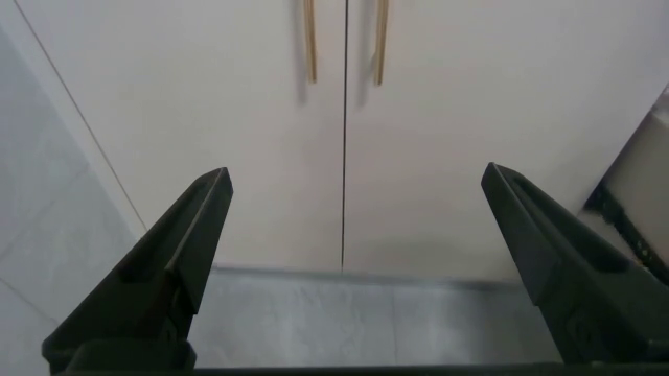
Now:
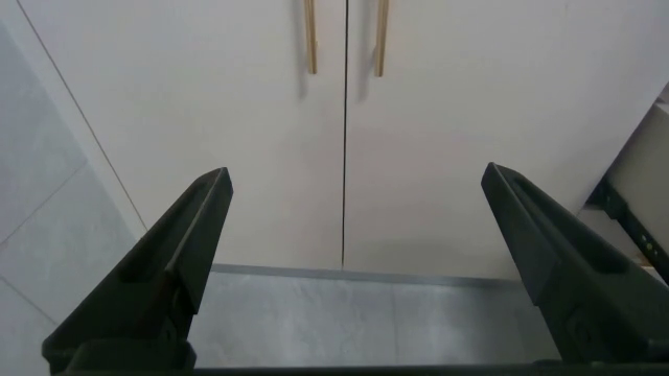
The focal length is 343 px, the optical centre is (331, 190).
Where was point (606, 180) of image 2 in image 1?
[603, 184]
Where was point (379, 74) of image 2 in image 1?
[379, 82]
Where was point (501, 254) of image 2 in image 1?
[501, 255]
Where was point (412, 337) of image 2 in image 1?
[411, 339]
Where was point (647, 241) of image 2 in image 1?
[642, 248]
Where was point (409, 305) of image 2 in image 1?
[408, 307]
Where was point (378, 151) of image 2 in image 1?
[378, 156]
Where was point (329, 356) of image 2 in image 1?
[329, 358]
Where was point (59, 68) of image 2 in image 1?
[61, 73]
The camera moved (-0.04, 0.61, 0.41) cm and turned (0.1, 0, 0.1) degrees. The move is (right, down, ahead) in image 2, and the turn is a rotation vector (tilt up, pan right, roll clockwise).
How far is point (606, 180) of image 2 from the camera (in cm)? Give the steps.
Match in image 1: (603, 184)
Lens distortion: small
With the camera's turn undone = (603, 184) rotated by (-0.1, 0, -0.1) degrees = (603, 184)
Parallax in y = 184 − 180 = 4 px, too small to triangulate
Depth by eye ≈ 53.2 cm
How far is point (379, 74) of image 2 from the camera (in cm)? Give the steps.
Match in image 1: (379, 82)
Lens distortion: small
With the camera's turn undone = (379, 82) rotated by (-0.1, 0, -0.1) degrees = (379, 83)
Parallax in y = 83 − 74 = 9 px, too small to triangulate
Depth by eye ≈ 41.2 cm
